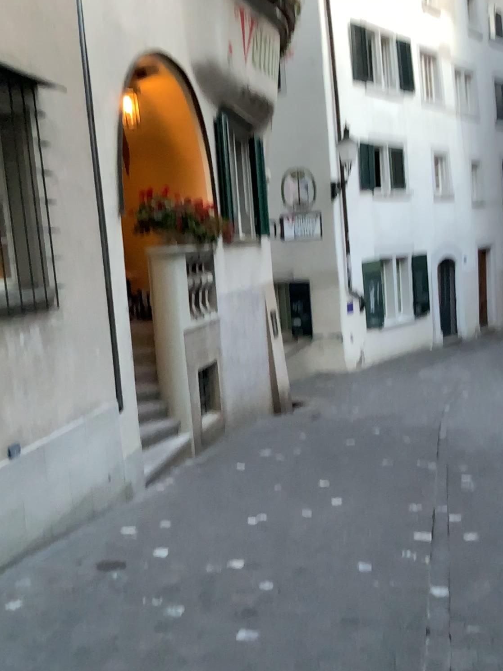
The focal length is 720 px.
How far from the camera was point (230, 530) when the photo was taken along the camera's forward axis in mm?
4915

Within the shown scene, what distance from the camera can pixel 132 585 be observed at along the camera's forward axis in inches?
156

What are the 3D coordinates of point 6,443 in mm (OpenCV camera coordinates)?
(-1466, 645, 4273)

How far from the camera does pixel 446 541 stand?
15.1ft

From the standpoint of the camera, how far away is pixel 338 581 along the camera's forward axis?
159 inches

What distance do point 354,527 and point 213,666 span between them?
2103 mm

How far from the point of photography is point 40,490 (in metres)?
4.62

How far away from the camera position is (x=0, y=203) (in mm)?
4351

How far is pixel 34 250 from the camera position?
4738 mm

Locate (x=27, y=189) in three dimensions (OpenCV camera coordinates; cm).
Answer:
(-148, -96, 468)

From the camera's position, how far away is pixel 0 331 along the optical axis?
4.25m

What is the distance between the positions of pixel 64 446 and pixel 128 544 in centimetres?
82

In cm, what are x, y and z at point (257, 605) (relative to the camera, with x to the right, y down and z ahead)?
(3, 137, 370)

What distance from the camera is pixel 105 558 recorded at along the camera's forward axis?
174 inches
